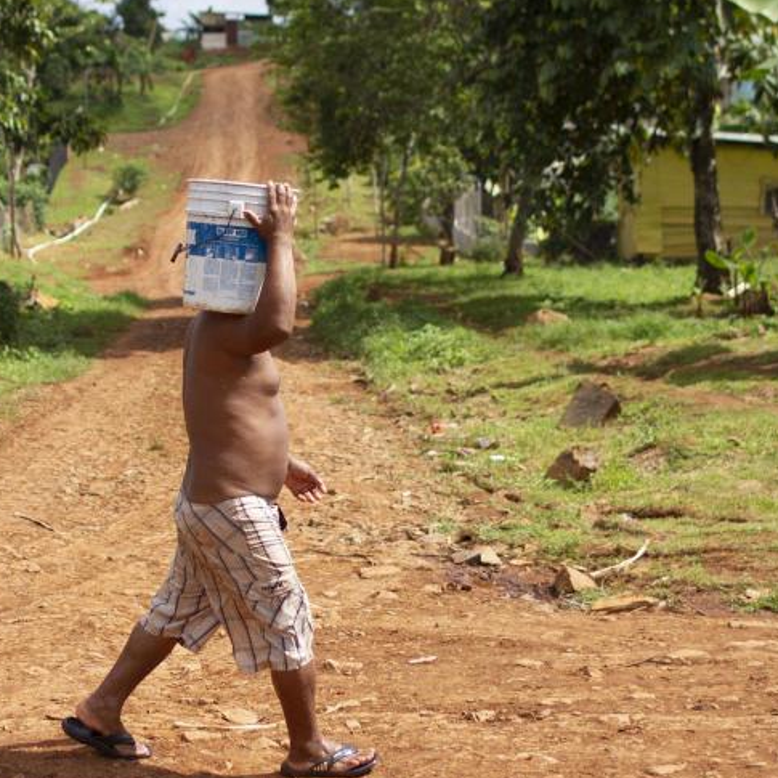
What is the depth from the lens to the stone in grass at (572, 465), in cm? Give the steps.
Edges: (547, 468), (599, 468)
Physical size across the view ~ 33.3 cm
Apparent size = 599 - 547 = 52 px
Focal length ~ 1420 px
Distance = focal length * physical size / apparent size = 1420 * 33.3 / 52 = 909.3 cm
